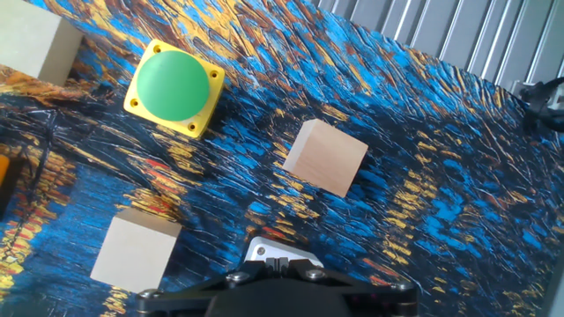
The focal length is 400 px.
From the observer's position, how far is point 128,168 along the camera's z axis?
1.348 feet

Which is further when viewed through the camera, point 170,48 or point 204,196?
point 204,196

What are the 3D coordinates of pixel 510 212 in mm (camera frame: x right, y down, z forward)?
(276, 71, 489)

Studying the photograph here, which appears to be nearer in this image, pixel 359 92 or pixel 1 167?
pixel 1 167

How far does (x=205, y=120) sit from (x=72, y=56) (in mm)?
156

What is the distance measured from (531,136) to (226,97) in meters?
0.374

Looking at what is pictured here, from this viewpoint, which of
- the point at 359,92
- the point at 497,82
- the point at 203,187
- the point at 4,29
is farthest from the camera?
the point at 497,82

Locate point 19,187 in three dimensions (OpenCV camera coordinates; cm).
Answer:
(-26.2, 3.3, 39.6)

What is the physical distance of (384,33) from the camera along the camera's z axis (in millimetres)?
461

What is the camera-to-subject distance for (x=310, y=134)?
386 millimetres

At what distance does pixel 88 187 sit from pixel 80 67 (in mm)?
121

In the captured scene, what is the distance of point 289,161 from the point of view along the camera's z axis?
1.376ft

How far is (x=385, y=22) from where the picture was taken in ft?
1.512

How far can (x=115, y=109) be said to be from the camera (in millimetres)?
410

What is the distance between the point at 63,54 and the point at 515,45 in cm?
50.4

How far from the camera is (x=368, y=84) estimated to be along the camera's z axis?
1.497ft

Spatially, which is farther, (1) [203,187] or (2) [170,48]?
(1) [203,187]

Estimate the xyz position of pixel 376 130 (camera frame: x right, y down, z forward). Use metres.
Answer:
(0.106, -0.028, 0.458)

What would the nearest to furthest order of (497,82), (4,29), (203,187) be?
(4,29), (203,187), (497,82)

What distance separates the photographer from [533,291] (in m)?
0.498

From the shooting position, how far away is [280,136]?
1.442 ft

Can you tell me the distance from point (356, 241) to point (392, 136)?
128 mm

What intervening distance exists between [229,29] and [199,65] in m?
0.105
